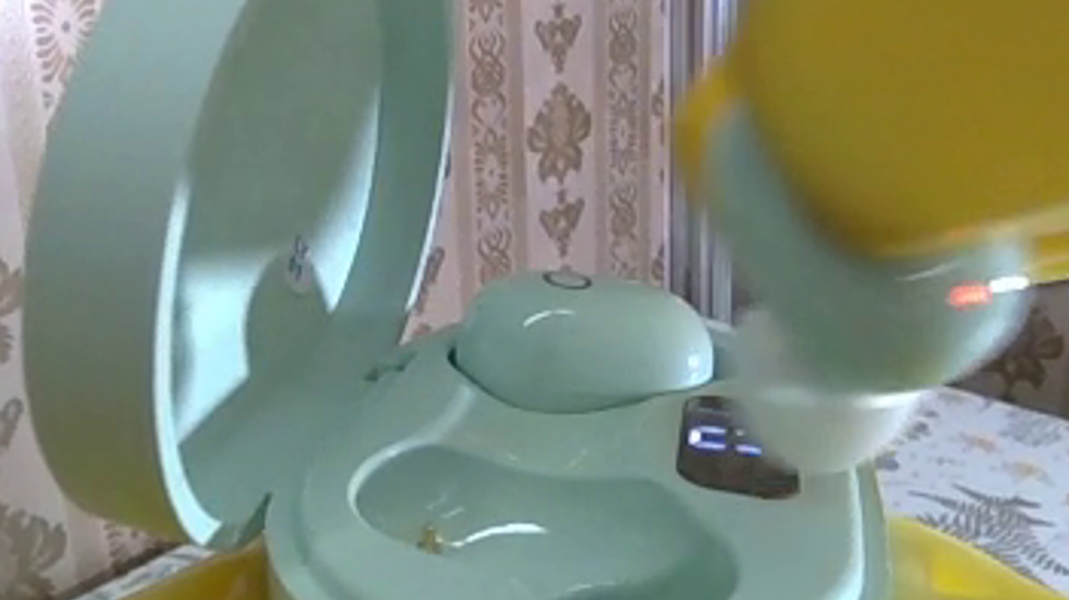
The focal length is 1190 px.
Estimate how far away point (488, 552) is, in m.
0.073
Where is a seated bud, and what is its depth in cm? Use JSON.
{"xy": [580, 342], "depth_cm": 9.3}
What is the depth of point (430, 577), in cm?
6.5
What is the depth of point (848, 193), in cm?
6.0
